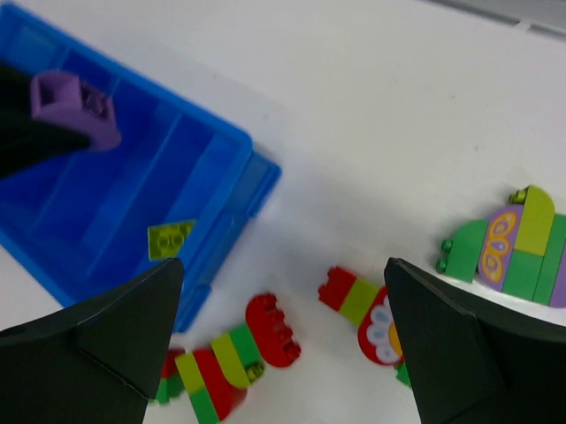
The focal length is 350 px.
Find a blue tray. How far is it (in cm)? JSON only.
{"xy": [77, 212], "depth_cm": 37.2}
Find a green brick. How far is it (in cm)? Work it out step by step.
Location: (523, 269)
Opposite edges: (517, 296), (528, 253)
Apparent size = √((528 − 517)² + (296 − 253)²) = 44 px
Actual size ≈ 3.1 cm
Depth = focal length × actual size / apparent size = 350 × 3.1 / 44 = 24.7 cm
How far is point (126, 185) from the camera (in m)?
0.38
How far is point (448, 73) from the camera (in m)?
0.30
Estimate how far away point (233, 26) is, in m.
0.37
